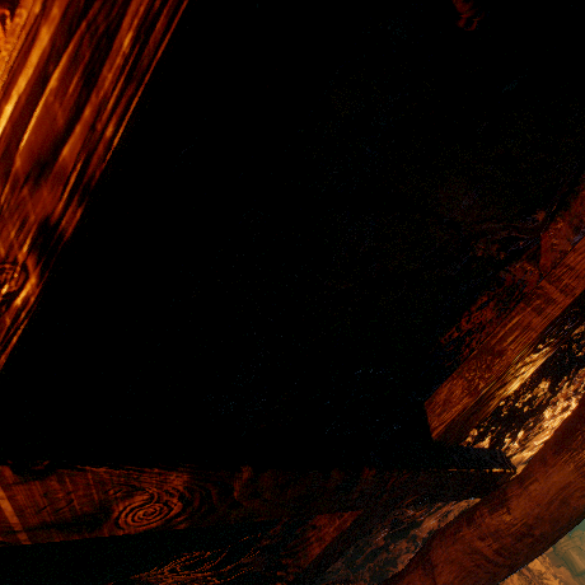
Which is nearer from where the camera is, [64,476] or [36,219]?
[36,219]

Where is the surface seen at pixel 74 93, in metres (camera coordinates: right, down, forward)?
(-0.28, -0.26, 0.55)

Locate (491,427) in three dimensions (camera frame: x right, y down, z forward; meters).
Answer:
(1.35, 0.91, 2.66)

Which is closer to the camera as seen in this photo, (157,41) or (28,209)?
(157,41)

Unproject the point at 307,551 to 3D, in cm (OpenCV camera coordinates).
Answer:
(9, 143, 226)

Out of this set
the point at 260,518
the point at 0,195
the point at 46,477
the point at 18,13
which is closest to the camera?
the point at 18,13

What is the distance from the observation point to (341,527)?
2.14 meters

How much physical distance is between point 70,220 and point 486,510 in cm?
240

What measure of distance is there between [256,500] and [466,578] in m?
1.63

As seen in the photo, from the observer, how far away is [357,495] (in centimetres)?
161

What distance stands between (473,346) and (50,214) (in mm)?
2268

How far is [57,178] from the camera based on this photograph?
1.98 ft

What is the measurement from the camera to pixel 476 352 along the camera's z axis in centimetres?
186

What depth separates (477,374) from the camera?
1828 mm

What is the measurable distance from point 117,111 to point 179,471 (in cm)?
84

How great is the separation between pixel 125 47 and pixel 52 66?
91 mm

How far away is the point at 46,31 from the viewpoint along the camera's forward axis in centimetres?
50

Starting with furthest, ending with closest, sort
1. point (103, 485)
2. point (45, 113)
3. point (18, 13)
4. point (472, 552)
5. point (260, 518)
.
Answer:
point (472, 552) > point (260, 518) > point (103, 485) > point (45, 113) > point (18, 13)

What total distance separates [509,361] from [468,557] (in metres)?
1.19

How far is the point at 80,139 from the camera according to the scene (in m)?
0.58

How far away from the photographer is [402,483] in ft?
5.68

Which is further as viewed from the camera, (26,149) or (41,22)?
(26,149)

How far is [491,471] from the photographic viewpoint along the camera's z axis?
2.19 m
